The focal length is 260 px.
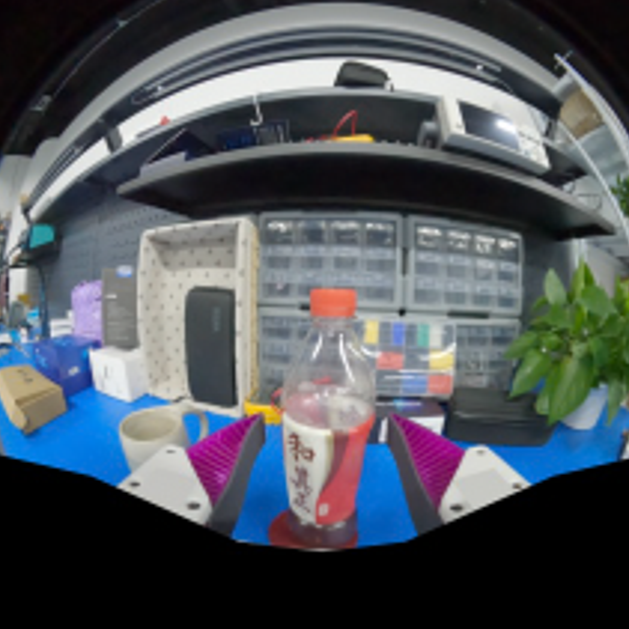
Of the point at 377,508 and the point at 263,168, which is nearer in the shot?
the point at 377,508

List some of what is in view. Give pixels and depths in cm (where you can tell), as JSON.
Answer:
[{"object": "small pale cup", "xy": [153, 430], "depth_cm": 22.8}, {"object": "blue tabletop", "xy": [64, 445]}, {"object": "small orange block", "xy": [260, 412]}, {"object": "leafy green potted plant", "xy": [594, 347]}, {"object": "red-and-white label", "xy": [323, 466], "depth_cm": 13.8}]

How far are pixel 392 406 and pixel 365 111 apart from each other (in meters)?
0.630

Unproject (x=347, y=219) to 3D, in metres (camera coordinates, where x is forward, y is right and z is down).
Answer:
(0.468, 0.061, -0.181)

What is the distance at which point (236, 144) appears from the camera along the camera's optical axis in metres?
0.535

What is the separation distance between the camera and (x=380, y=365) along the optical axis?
0.427 m

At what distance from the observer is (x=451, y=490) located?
2.47 inches

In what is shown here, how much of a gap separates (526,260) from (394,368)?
1.816ft

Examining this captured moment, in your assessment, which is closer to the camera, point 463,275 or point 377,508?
point 377,508

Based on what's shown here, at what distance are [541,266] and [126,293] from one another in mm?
1137

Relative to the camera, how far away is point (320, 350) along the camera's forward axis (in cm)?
14.2

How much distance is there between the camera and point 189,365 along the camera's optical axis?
44.8 centimetres

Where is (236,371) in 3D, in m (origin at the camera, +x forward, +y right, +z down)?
(0.431, -0.135, 0.098)

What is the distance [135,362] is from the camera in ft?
1.472

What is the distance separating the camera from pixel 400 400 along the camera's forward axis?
41.0cm

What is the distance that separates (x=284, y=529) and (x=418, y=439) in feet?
0.629

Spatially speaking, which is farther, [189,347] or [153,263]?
[153,263]

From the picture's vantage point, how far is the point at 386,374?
0.423 meters
